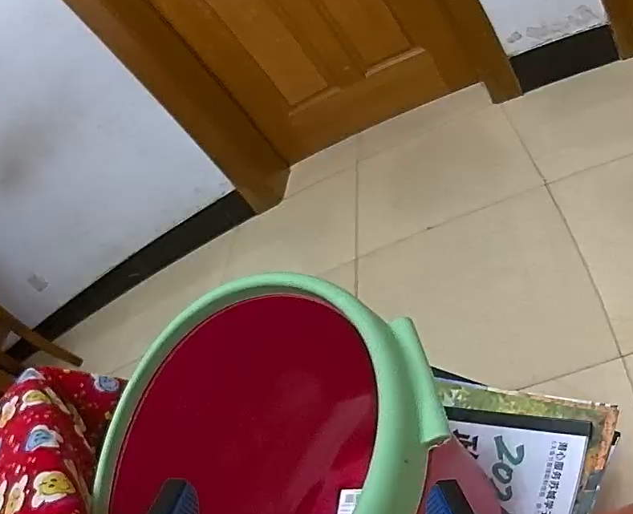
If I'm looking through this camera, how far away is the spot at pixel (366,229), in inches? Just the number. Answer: 51.3
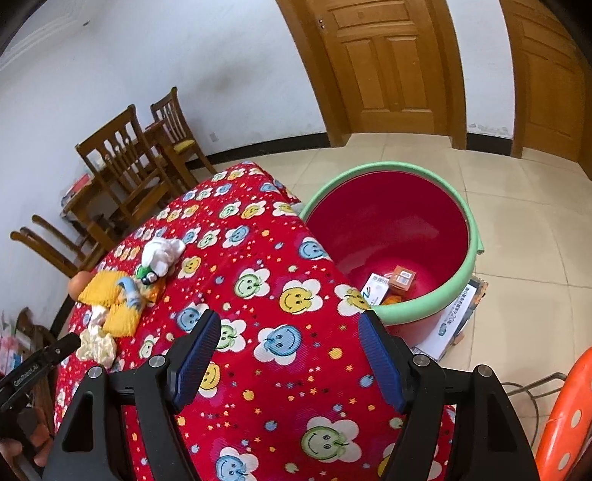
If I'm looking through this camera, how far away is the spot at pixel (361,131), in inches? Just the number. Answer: 65.9
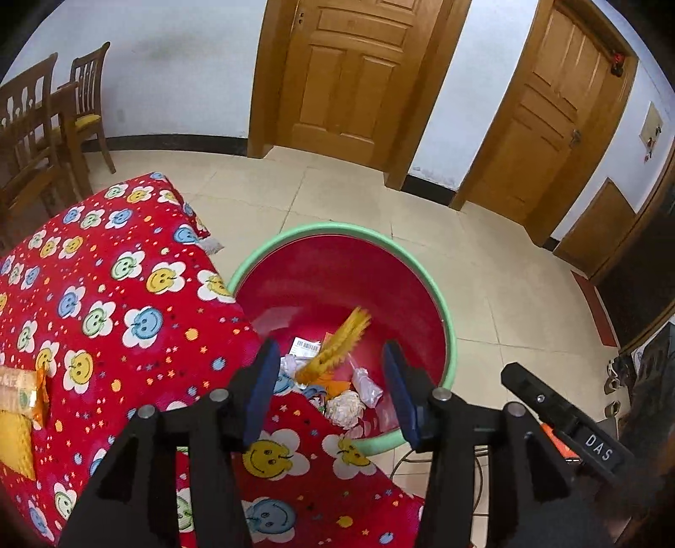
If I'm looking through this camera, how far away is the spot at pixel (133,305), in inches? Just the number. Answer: 6.3
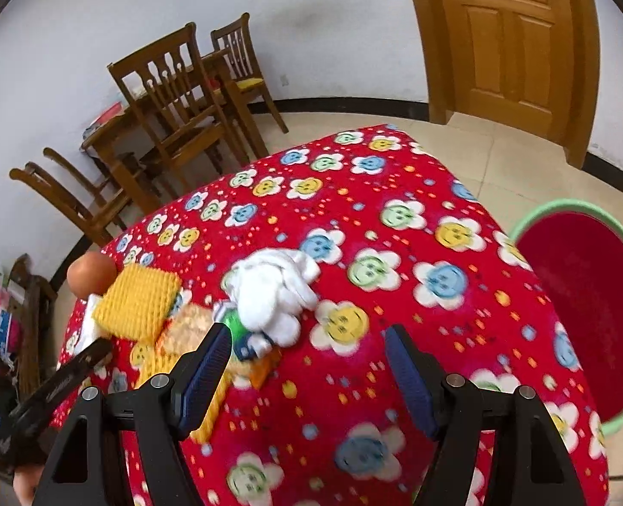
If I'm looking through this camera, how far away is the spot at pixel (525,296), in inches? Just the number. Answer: 5.2
